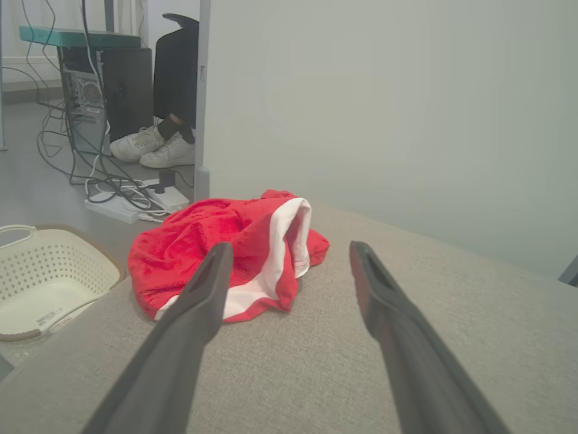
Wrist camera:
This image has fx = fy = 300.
<question>the pale wall located at (421, 108) or the garment located at (250, 241) nearer to camera</question>
<answer>It's the garment.</answer>
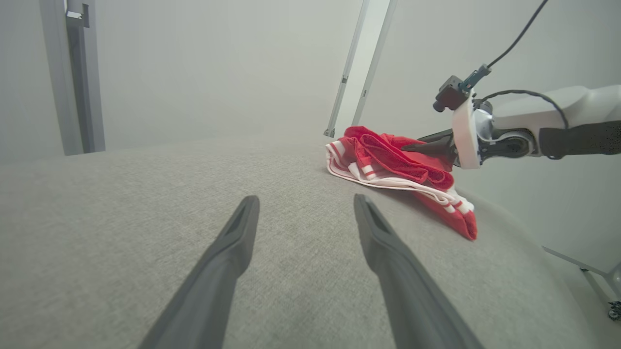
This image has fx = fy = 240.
<question>the grey fabric-covered table located at (121, 218) or pixel (152, 264) nearer to camera</question>
<answer>It's pixel (152, 264).</answer>
